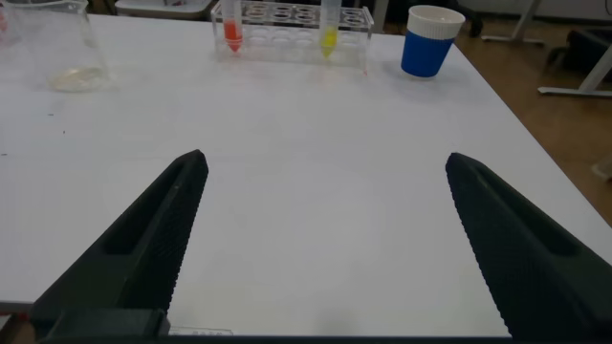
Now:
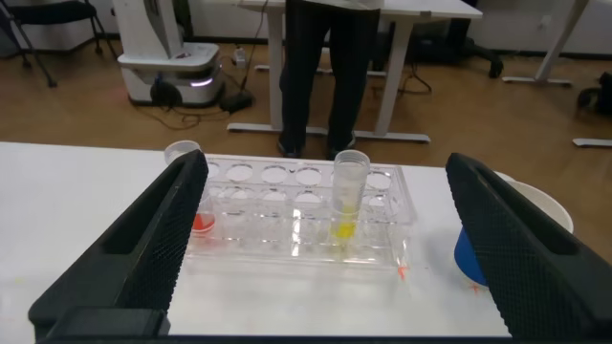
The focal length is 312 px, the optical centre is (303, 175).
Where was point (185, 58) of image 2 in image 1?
[180, 6]
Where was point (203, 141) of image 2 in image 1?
hidden
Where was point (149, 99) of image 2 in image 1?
hidden
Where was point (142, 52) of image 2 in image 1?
[140, 0]
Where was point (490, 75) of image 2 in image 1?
[470, 34]
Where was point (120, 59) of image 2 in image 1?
[118, 5]
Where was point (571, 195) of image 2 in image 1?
[530, 131]
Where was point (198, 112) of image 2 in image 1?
hidden
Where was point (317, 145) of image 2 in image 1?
hidden
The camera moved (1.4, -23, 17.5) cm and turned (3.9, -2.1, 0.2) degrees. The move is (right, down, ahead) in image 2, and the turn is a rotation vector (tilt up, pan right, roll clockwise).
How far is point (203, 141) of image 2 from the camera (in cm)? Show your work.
In image 1: hidden, so can't triangulate
Estimated depth ≈ 173.9 cm
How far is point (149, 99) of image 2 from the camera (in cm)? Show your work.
In image 1: hidden, so can't triangulate
Estimated depth ≈ 201.6 cm
